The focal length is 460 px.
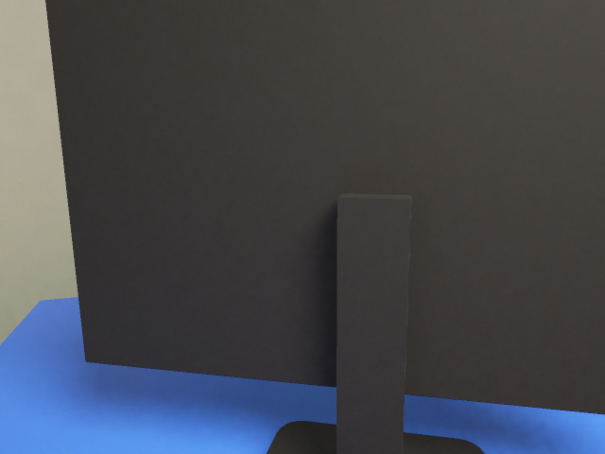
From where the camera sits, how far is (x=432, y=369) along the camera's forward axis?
382mm

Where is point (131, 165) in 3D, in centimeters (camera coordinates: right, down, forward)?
(-14.8, -5.3, 41.5)

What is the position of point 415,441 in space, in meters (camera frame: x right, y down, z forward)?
(0.119, 0.226, 0.479)

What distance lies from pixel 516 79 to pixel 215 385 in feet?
1.68

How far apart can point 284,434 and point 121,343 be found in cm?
19.4

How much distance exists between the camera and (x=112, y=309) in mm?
450

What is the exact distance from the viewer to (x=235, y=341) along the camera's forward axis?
0.42 metres

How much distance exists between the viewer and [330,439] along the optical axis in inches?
19.21

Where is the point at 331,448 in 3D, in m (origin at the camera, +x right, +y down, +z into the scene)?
(0.030, 0.228, 0.473)

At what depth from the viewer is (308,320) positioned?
1.317ft

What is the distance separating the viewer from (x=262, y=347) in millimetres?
418

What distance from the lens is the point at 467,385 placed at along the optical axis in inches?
14.83

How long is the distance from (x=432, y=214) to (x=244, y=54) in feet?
0.64

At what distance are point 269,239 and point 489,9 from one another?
243mm

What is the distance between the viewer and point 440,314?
0.37m

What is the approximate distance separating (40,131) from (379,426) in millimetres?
2340

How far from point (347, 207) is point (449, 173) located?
0.274ft

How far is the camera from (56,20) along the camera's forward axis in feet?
1.33
